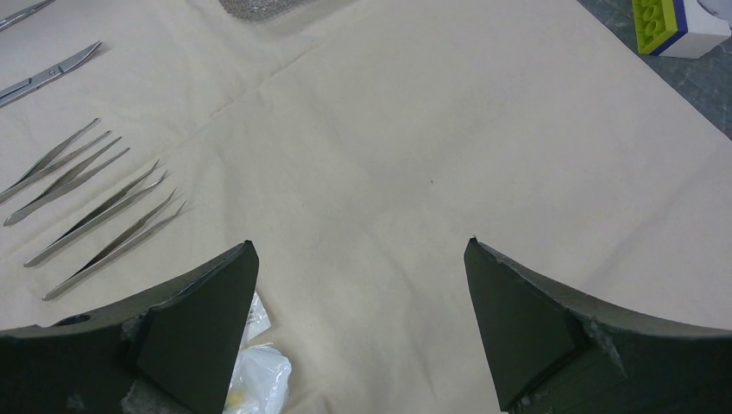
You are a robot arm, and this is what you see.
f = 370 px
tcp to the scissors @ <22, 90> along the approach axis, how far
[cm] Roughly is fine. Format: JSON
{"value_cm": 19}
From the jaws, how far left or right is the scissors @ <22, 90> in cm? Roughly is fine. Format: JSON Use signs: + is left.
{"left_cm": 28}
